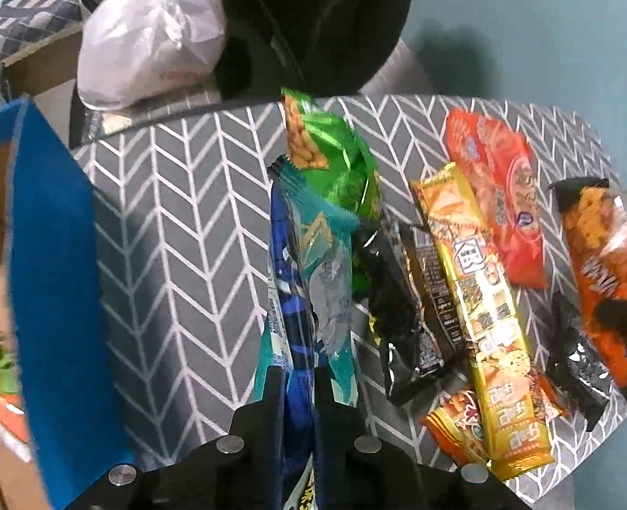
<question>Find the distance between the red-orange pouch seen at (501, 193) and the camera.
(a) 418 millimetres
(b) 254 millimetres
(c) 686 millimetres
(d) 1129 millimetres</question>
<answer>(b) 254 millimetres</answer>
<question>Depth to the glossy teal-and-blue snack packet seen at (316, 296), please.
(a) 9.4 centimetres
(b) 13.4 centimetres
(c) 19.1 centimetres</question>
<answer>(b) 13.4 centimetres</answer>
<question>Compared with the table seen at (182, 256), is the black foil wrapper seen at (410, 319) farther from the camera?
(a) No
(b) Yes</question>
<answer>(a) No</answer>
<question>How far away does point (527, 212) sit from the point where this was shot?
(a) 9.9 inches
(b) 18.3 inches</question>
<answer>(a) 9.9 inches</answer>
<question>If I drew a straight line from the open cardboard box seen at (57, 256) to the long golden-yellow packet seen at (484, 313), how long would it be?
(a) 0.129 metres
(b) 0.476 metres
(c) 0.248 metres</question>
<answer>(c) 0.248 metres</answer>
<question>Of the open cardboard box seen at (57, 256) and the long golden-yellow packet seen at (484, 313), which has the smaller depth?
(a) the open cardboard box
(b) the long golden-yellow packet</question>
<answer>(a) the open cardboard box</answer>
